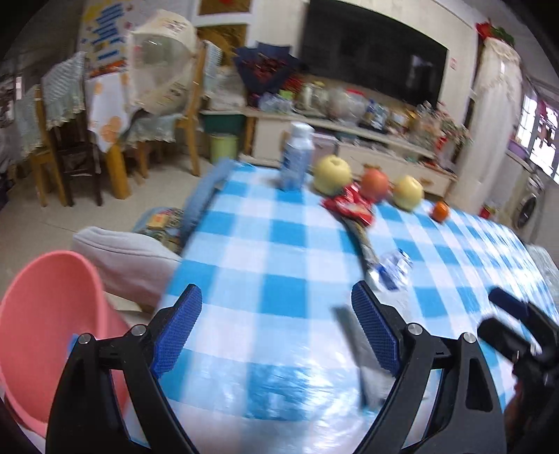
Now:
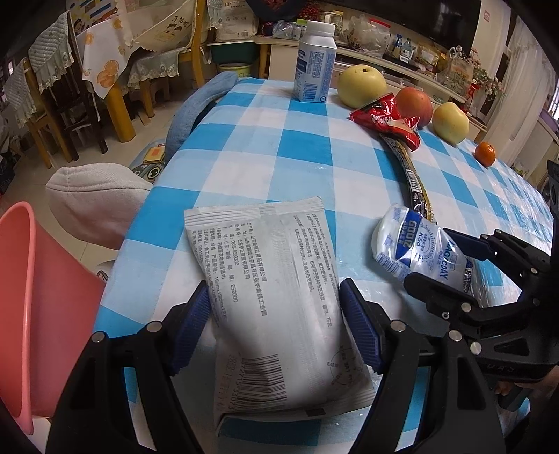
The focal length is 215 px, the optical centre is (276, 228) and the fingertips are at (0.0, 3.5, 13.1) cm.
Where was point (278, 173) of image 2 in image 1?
[269, 254]
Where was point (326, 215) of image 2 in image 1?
[303, 284]
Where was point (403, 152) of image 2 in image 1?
[360, 231]
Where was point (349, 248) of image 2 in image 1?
[320, 309]
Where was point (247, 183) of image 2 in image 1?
[248, 262]
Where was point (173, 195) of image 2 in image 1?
[197, 267]
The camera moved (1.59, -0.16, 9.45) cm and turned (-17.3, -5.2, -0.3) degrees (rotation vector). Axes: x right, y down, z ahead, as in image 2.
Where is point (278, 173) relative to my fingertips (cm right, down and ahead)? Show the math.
In image 1: (269, 254)
Lens distortion: too large to triangulate
Depth by eye ~ 18.8 cm
Right of the camera = (x - centre x) * depth / focal length = (278 - 276) * 18.8 / 215 = 0.2 cm
Down from the camera = (y - centre y) * depth / focal length = (173 - 228) * 18.8 / 215 = -4.8 cm
Offset = (right, down, depth) - fingertips = (0.2, -4.8, 18.8) - (0.0, 3.5, 13.1) = (0.2, -8.3, 5.7) cm
If I closed now, would that point be between the fingertips? no
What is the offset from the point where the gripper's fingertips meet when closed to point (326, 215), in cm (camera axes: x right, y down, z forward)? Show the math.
In image 1: (303, 284)
Lens distortion: small
Without the rotation = (303, 284) rotated by (17.3, 5.2, 0.3) degrees = (322, 218)
Parallax in x = 322 - 326 = -4 px, too small to triangulate
Depth by eye ~ 16.5 cm
Right of the camera ~ 4.0 cm
Down from the camera ~ -1.0 cm
Offset = (right, down, depth) - fingertips = (4.0, -1.0, 16.5) - (0.0, 3.5, 13.1) = (4.0, -4.5, 3.4) cm
If I closed now, would that point be between the fingertips? no
